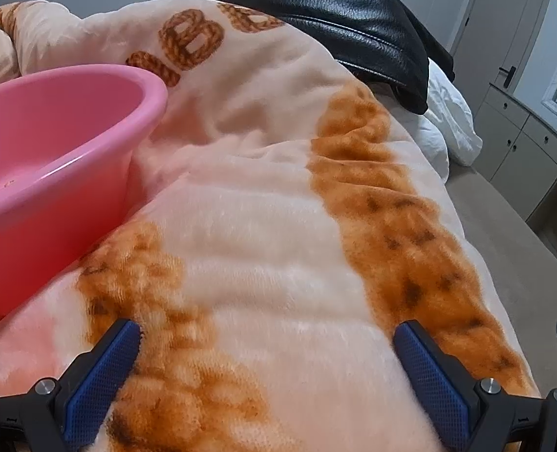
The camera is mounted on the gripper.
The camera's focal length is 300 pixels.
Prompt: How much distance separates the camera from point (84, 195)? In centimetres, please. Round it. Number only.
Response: 12

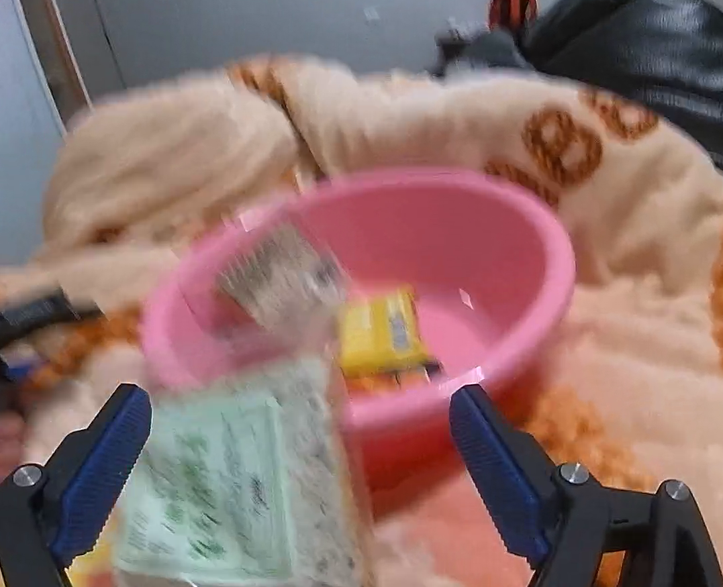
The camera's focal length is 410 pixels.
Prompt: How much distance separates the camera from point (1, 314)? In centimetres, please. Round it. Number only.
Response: 16

